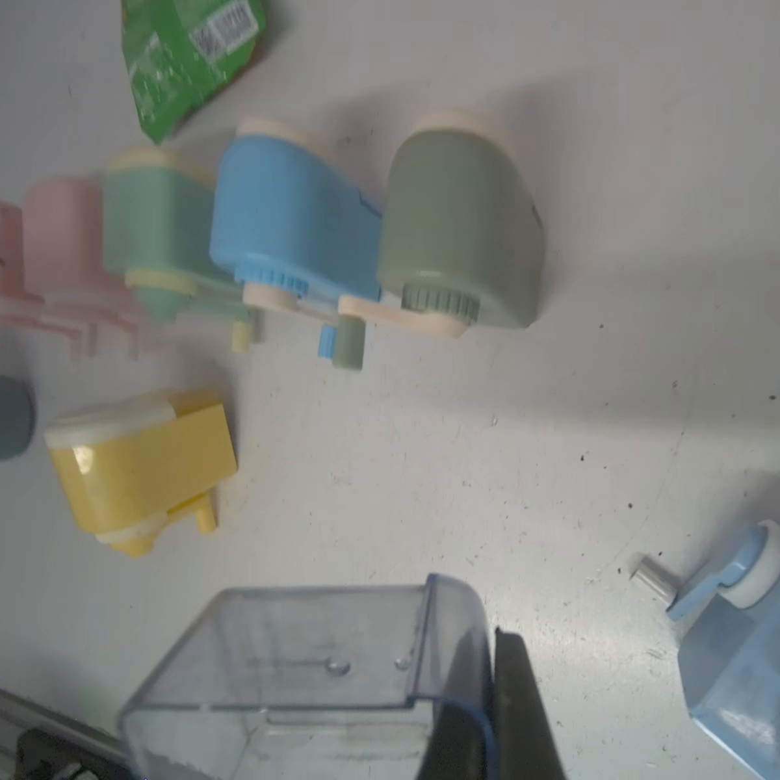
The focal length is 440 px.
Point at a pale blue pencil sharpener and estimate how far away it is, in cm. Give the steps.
Location: (295, 225)
Opposite edges: (257, 307), (346, 180)
Size in the image = √((346 − 257)² + (307 − 180)²) = 155 px
True size ≈ 7.8 cm
Distance from the camera = focal length × true size / size in the image = 440 × 7.8 / 155 = 22.1 cm
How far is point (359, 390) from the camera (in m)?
0.27
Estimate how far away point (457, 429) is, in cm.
24.8
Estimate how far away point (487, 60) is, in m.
0.25
